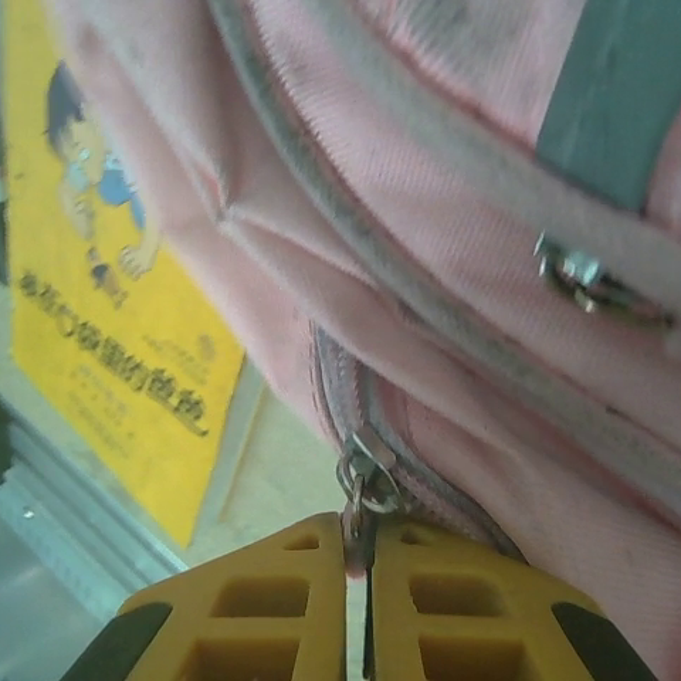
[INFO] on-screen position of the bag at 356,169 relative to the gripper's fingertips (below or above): above
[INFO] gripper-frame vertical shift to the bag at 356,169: up: 2.3 in
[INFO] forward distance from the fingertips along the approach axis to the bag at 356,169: 0.4 in
